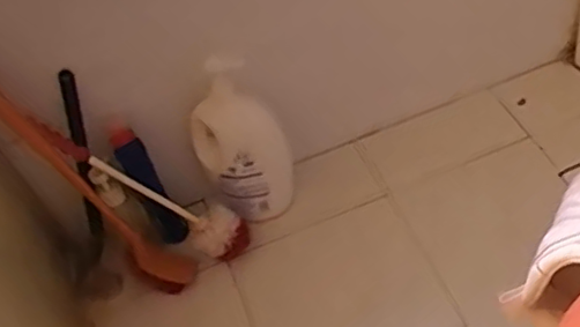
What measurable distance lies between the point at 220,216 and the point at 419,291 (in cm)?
37.6

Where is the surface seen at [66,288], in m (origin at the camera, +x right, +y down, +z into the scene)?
(-0.356, 0.203, 1.151)

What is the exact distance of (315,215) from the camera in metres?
1.25

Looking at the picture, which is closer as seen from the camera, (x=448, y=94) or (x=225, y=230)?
(x=225, y=230)

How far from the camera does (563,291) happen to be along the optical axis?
1.368 ft

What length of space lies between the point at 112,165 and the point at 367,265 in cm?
46.5

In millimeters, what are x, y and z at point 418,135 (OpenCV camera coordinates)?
(242, -52, 1278)

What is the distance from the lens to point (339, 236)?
124.5 cm

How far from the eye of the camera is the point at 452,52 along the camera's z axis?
1.26 metres

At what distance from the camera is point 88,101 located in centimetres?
120.7

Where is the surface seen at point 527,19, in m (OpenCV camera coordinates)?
(0.446, -0.272, 1.272)

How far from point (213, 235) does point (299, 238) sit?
0.529 ft

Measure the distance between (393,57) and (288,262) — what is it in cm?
40.8

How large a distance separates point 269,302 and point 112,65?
47.0cm

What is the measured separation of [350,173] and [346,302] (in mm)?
235

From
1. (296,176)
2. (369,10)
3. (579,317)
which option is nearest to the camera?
(579,317)

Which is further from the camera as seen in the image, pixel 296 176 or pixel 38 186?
pixel 296 176

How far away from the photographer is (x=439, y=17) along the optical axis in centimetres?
120.4

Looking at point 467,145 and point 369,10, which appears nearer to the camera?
point 369,10

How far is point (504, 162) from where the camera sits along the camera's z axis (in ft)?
4.08

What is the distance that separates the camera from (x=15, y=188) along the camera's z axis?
1.14 m

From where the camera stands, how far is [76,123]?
105.0 centimetres

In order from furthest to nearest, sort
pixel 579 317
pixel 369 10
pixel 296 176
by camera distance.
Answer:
pixel 296 176 > pixel 369 10 > pixel 579 317
